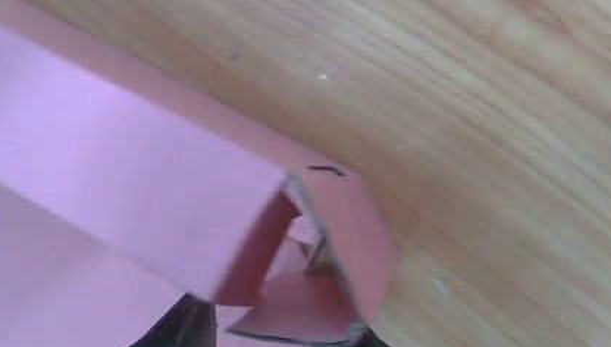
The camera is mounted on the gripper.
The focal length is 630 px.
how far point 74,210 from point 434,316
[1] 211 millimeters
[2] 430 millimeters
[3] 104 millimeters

[3]

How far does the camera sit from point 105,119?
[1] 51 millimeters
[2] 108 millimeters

[2]

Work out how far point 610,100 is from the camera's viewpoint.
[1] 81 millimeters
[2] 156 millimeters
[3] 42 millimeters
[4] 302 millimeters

[2]

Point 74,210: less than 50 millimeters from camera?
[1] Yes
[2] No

[2]

